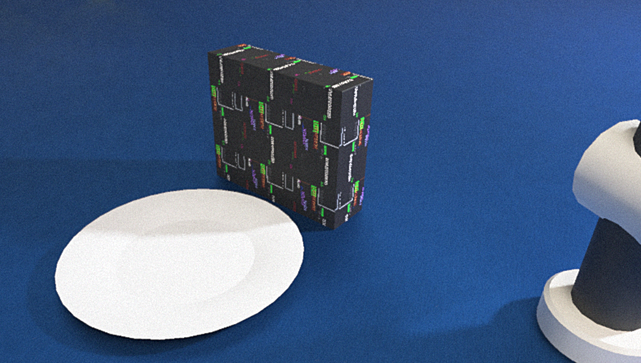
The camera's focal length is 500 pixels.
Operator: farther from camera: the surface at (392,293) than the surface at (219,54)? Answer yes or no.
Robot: no
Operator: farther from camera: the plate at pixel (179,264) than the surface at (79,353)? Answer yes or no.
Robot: yes
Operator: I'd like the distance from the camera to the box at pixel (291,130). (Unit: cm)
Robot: approx. 58.5 cm
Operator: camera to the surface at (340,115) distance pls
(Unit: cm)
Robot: approx. 53.0 cm
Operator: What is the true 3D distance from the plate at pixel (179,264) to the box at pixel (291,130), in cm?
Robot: approx. 19.4 cm
